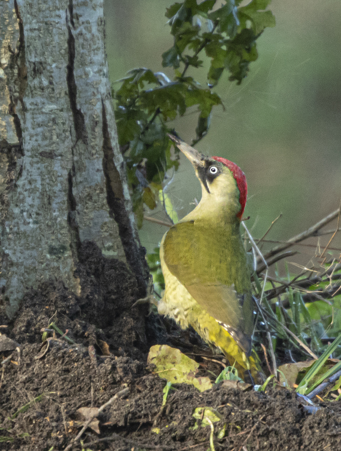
### What's the z-distance of the green leaf located at (176, 367) from the camera? (Unit: cm) Roughly is fine.
66 centimetres

### Find the distance between the green woodpecker and the camera. (Unit: cm) Roughly is fine.
80 centimetres

### What's the distance to the spot at pixel (84, 159) from the camera position? (Unit: cm) Roughly is fine.
73 centimetres

### Ranking the spot at pixel (152, 165) and the spot at pixel (15, 159) by distance from the camera, which comes out farther?
The spot at pixel (152, 165)

### how far away is the spot at pixel (108, 188) from the camera in this shot
(Unit: cm) Roughly is fine.
75 centimetres

